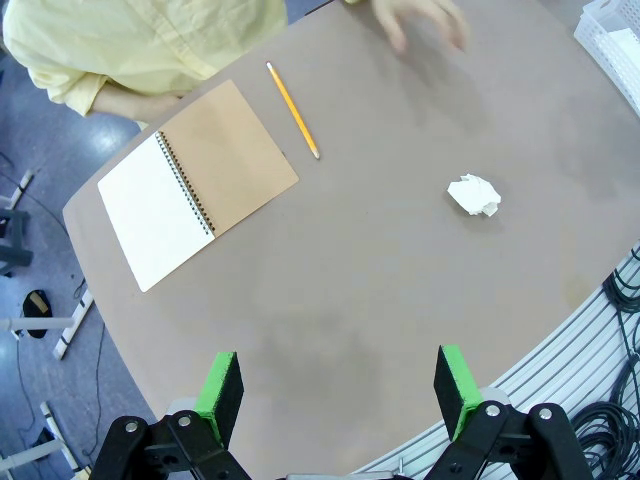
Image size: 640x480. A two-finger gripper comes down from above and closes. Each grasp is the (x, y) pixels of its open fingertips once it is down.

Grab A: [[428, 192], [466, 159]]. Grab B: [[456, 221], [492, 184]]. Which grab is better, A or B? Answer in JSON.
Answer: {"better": "B", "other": "misses"}

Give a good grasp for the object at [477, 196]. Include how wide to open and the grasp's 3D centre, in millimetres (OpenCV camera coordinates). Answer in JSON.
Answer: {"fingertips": [[442, 209], [497, 188]], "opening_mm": 82, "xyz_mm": [193, -58, 430]}

